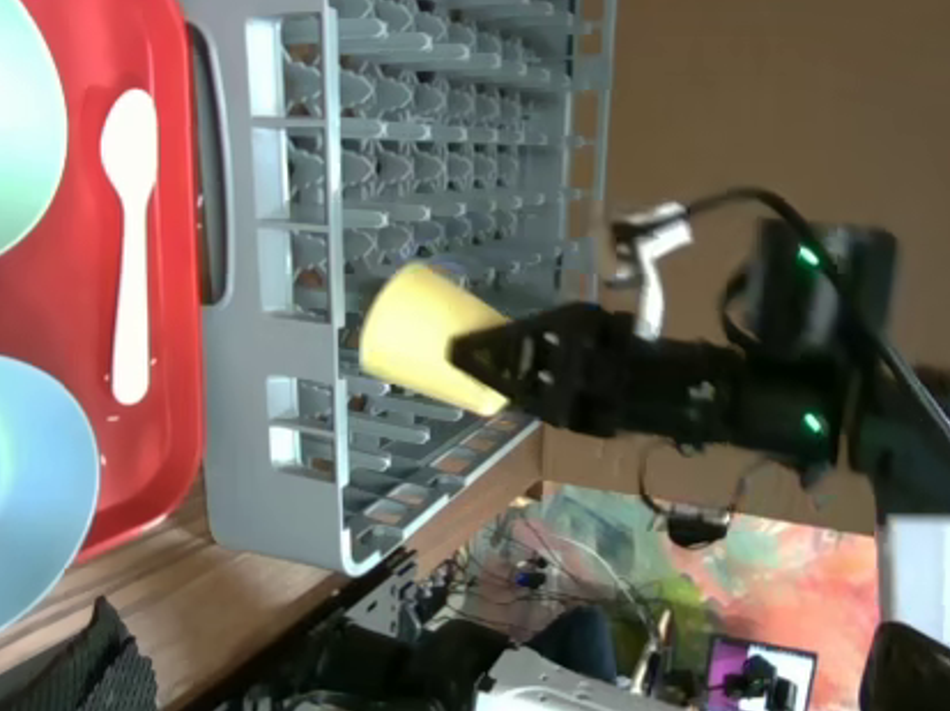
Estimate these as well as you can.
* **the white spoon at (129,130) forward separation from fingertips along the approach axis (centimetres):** 31.2
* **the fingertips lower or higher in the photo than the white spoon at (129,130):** lower
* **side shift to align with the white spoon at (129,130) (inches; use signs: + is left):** 7.3
